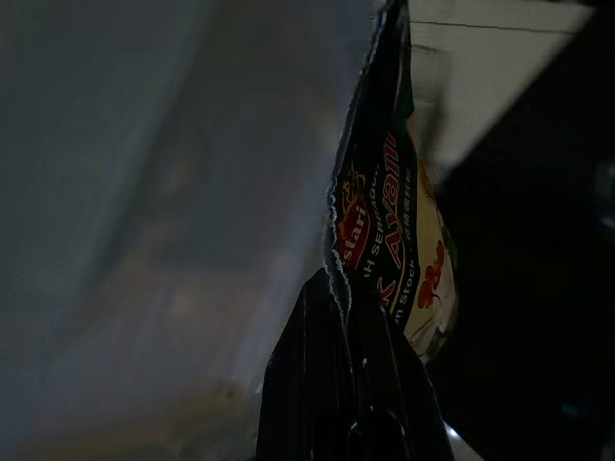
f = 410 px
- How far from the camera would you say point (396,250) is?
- about 13.3 centimeters
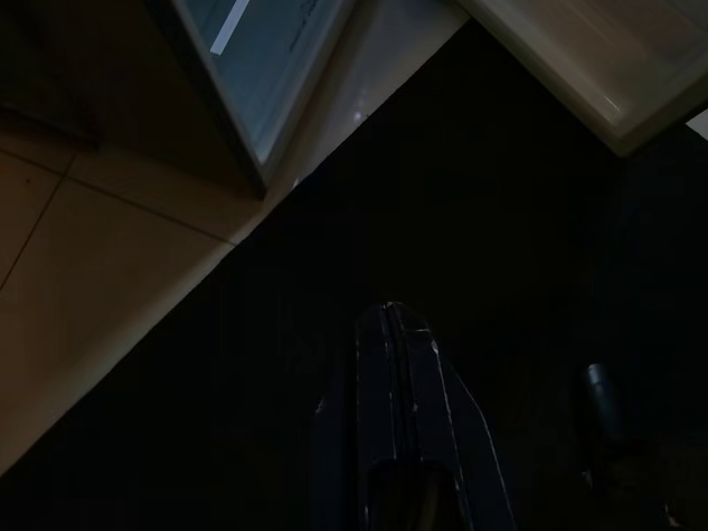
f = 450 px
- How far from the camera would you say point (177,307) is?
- about 67.2 centimeters
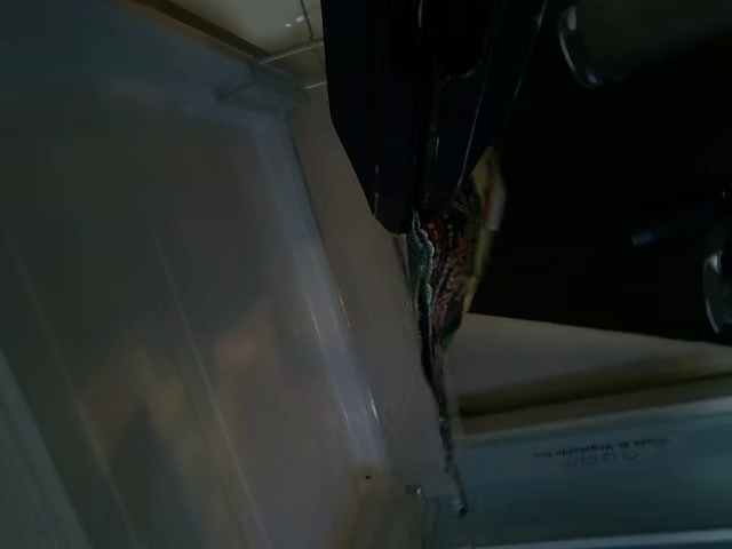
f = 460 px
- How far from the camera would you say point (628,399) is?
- about 68.7 centimeters
